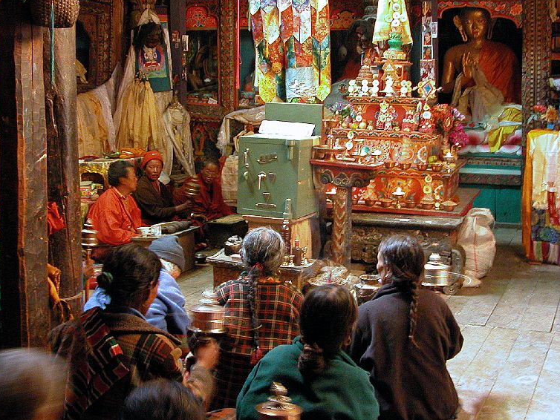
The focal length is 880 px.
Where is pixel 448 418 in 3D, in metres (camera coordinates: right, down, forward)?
(0.87, 1.08, 4.57)

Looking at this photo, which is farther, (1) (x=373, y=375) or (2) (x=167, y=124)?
(2) (x=167, y=124)

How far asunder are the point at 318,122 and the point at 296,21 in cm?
87

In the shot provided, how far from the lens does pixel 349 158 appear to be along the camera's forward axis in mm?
7155

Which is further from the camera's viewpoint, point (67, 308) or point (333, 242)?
point (333, 242)

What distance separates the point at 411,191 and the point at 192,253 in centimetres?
219

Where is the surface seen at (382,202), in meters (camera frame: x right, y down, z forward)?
(0.97, -0.07, 8.30)

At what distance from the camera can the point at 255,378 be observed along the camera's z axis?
2.95 meters

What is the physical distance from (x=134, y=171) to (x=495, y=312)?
305 centimetres

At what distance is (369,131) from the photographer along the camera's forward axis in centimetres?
848

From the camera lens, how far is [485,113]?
11.4 m

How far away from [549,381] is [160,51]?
7632 mm

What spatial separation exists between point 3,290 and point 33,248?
0.79 feet

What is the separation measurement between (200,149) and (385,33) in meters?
4.20

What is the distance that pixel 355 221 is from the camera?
7.99 metres

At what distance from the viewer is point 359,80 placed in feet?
28.7

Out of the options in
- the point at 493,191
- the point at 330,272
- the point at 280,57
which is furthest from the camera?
the point at 493,191

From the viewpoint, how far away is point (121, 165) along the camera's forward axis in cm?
694

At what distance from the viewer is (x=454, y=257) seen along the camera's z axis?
7.65 metres

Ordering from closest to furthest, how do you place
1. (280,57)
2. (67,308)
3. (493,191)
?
(67,308) < (280,57) < (493,191)

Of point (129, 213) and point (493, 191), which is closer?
point (129, 213)

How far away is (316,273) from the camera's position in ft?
20.6

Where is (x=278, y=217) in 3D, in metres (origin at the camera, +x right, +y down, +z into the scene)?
(-0.01, 0.06, 6.97)
